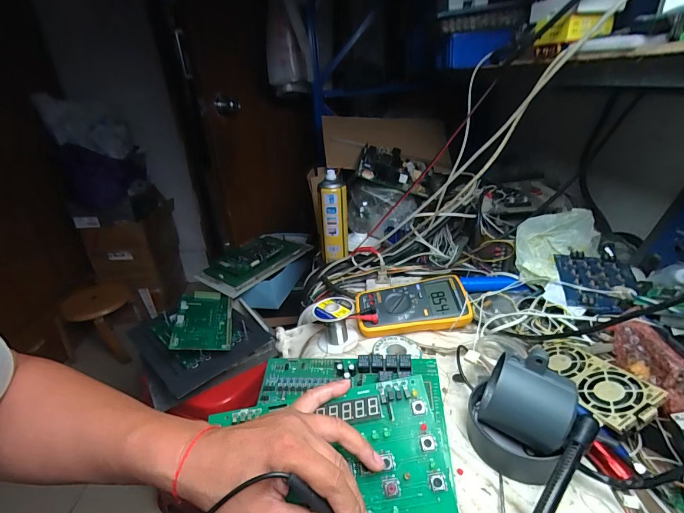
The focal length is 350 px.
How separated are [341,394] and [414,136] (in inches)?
33.16

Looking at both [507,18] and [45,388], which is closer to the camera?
[45,388]

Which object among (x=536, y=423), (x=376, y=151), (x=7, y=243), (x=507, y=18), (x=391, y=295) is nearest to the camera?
(x=536, y=423)

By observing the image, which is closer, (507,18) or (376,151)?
(507,18)

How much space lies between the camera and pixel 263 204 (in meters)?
1.350

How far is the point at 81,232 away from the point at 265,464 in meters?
1.621

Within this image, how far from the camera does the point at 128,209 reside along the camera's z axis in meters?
1.427

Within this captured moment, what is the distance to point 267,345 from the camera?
32.74 inches

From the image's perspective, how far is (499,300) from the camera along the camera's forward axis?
611 mm

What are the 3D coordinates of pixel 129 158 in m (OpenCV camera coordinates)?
(-0.903, -0.417, 1.477)

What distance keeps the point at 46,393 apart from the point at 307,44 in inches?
43.87

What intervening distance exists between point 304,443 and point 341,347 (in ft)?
0.966

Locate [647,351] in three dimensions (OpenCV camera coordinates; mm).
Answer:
(338, 106, 399)

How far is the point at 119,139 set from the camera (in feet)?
4.796

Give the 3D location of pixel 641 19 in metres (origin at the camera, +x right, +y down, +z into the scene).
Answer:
(0.297, -0.236, 0.356)

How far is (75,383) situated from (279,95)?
1.059m

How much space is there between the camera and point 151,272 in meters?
1.611

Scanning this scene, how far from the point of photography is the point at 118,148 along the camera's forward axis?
4.781ft

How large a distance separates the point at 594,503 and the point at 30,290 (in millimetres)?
1691

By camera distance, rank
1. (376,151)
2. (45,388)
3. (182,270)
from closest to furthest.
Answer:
(45,388), (376,151), (182,270)

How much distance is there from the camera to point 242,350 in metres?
0.793

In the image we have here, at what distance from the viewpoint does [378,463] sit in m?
0.301

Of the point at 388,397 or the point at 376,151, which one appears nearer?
the point at 388,397
